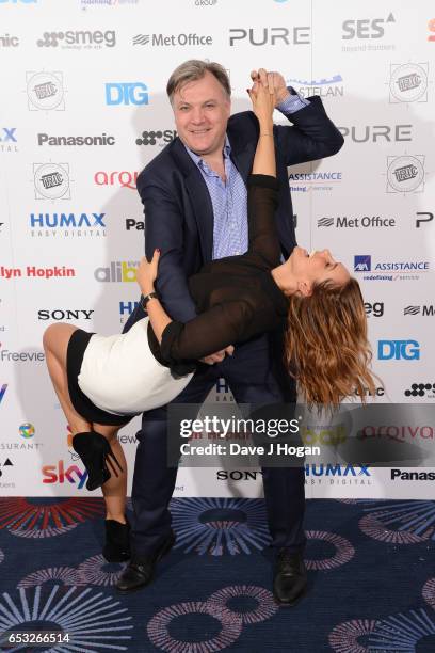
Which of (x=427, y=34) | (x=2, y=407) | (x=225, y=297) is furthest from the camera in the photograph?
(x=2, y=407)

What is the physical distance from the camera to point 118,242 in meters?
3.44

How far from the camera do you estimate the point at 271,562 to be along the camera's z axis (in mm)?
3123

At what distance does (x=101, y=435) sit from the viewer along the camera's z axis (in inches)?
112

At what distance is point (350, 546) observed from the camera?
10.6ft

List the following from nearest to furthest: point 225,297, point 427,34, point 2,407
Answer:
point 225,297 → point 427,34 → point 2,407

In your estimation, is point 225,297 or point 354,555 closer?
point 225,297

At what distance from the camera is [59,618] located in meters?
2.79

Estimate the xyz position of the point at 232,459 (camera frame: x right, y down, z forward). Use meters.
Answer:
(0.09, 0.74, 3.73)

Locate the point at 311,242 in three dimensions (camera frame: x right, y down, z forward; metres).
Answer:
(0.48, -0.43, 3.39)

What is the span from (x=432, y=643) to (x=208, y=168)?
2100mm

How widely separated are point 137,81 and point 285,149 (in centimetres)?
85

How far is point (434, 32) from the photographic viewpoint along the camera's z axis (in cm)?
311

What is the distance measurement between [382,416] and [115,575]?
1616mm

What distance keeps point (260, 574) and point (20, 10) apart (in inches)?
113

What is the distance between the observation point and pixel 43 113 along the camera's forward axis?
10.8ft

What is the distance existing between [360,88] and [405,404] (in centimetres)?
164

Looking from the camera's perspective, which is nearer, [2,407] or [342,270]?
[342,270]

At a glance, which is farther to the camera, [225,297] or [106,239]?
[106,239]

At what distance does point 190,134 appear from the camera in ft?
8.93

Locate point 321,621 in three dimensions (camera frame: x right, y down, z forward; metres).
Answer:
(0.43, 1.21, 2.73)

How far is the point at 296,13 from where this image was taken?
311 cm

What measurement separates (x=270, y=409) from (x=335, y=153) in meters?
1.19
